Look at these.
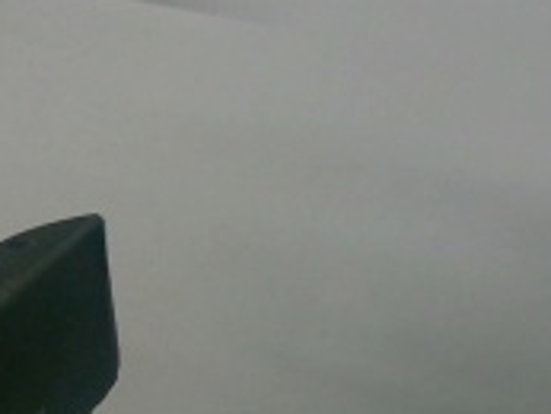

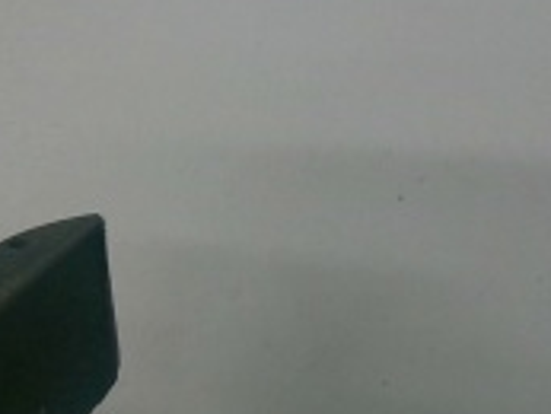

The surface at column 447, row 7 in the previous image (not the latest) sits 20.8cm from the camera.
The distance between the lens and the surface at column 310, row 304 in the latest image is 12.6cm.
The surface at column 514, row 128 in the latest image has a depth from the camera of 13.4cm.
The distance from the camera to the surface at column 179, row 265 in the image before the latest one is 18.6cm.
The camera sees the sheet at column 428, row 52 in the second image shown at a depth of 14.7cm.
